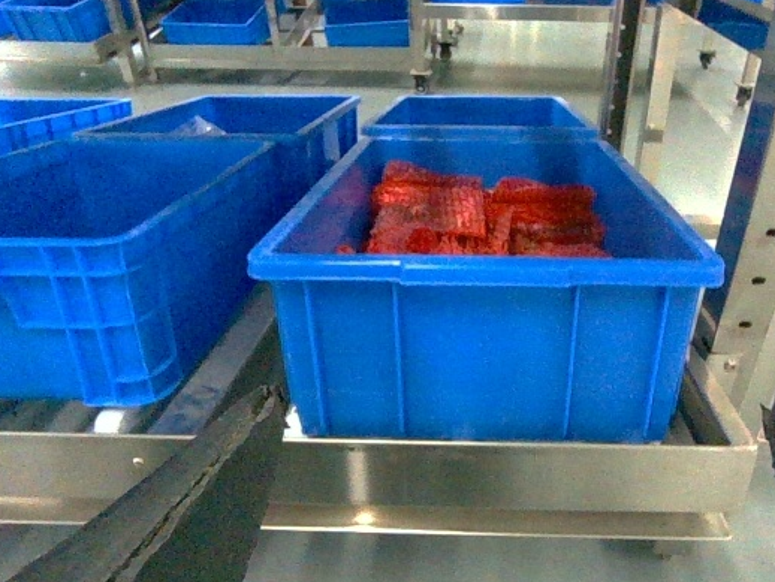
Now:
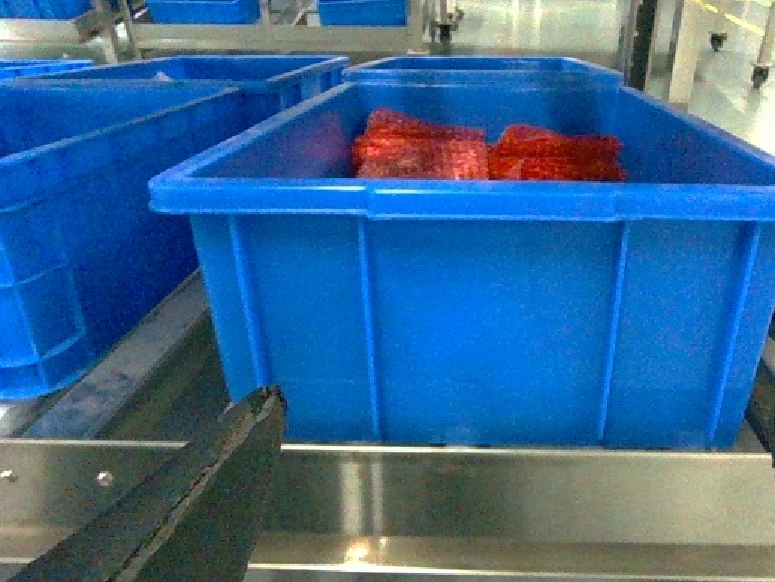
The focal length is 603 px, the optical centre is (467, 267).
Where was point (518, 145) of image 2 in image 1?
[509, 195]
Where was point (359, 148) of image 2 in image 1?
[378, 196]
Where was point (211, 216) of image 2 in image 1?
[290, 281]
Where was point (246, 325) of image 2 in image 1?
[310, 354]
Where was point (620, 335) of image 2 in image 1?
[576, 362]
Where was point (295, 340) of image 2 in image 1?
[345, 365]
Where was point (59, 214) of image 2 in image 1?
[162, 268]
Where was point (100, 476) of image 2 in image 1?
hidden
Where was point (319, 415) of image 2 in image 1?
[360, 418]
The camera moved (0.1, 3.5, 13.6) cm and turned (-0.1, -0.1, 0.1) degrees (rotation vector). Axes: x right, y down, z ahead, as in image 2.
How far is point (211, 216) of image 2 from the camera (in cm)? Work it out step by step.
In image 1: (290, 281)
Lens distortion: small
With the camera's turn undone = (290, 281) rotated by (0.1, 0.1, -0.1) degrees = (291, 280)
Shift in x = 291 - 211 = 80 px
Pixels from centre = 291 - 467 = -176 px
Depth = (focal length * move right - pixels from centre * move ahead) / shift = (603 * 0.1 - (-176) * 13.6) / 80 = (60.3 - (-2393.6)) / 80 = 2453.9 / 80 = 30.7 cm
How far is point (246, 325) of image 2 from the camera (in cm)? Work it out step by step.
In image 1: (310, 354)
Lens distortion: small
With the camera's turn undone = (310, 354) rotated by (0.1, 0.1, -0.1) degrees = (311, 353)
Shift in x = 311 - 246 = 65 px
Pixels from centre = 311 - 467 = -156 px
Depth = (focal length * move right - pixels from centre * move ahead) / shift = (603 * 0.1 - (-156) * 13.6) / 65 = (60.3 - (-2121.6)) / 65 = 2181.9 / 65 = 33.6 cm
